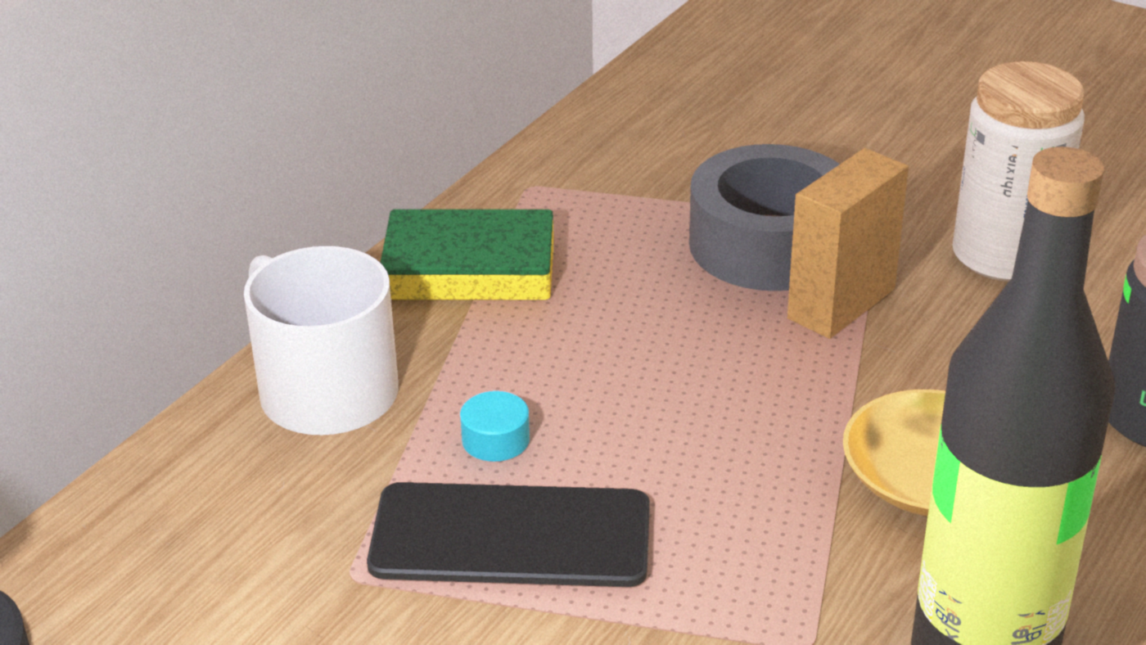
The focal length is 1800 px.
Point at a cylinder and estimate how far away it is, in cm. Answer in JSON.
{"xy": [494, 426], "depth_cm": 107.2}
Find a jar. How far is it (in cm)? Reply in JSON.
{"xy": [1003, 155], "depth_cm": 116.6}
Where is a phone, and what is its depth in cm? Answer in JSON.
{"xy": [511, 534], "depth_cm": 101.7}
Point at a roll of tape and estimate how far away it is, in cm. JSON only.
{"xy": [755, 190], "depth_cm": 128.1}
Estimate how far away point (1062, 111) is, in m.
1.147
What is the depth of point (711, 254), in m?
1.226
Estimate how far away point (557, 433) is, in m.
1.101
